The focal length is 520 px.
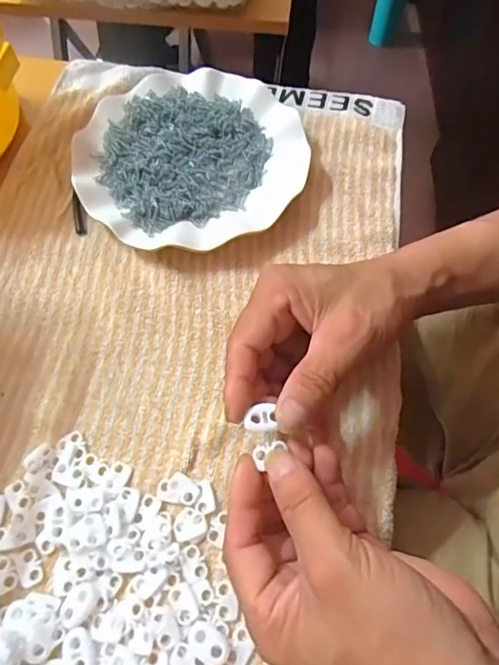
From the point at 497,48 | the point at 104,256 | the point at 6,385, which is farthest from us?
the point at 497,48

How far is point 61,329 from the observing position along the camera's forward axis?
0.357m

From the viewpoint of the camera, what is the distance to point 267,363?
302 millimetres

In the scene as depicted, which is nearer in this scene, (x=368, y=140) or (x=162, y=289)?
(x=162, y=289)

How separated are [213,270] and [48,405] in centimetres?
14.3

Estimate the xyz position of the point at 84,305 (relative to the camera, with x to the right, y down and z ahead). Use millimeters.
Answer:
(-117, -20, 365)

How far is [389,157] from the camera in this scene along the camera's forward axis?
1.388ft

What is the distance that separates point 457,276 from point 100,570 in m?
0.257

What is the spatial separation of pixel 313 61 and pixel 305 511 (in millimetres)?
1276

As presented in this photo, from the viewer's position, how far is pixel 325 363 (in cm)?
27.0

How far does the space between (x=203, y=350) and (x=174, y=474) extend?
0.271 feet

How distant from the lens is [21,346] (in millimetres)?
352

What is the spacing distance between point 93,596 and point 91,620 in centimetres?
1.1

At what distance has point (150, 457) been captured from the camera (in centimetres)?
32.2

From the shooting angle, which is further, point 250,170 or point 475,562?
point 250,170

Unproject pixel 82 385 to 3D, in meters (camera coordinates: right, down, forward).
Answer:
(-0.109, 0.034, 0.341)

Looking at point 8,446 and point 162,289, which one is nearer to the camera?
point 8,446

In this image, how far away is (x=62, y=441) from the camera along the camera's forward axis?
0.321 metres

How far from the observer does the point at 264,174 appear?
1.332ft

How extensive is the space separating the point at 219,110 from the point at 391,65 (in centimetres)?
110.6

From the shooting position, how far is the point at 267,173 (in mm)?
405

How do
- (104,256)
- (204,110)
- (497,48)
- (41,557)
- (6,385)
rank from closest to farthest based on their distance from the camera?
(41,557) < (6,385) < (104,256) < (204,110) < (497,48)

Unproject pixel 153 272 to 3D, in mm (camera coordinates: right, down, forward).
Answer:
(-70, -45, 371)
